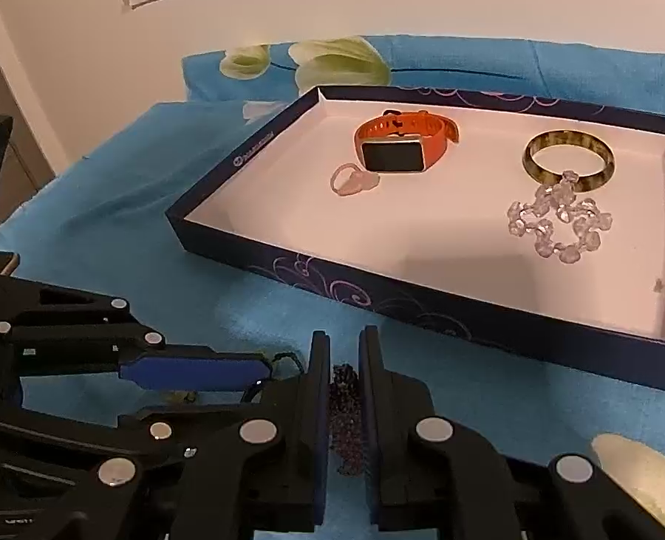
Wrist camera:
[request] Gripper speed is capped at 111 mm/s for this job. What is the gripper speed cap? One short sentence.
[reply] The gripper speed is capped at 111 mm/s.
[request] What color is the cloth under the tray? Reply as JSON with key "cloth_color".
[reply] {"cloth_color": "blue"}
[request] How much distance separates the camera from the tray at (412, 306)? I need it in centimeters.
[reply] 19.7
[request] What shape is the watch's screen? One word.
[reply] Rectangular
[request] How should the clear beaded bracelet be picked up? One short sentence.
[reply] Grip it gently by a few beads and lift slowly so it doesn't snag or break.
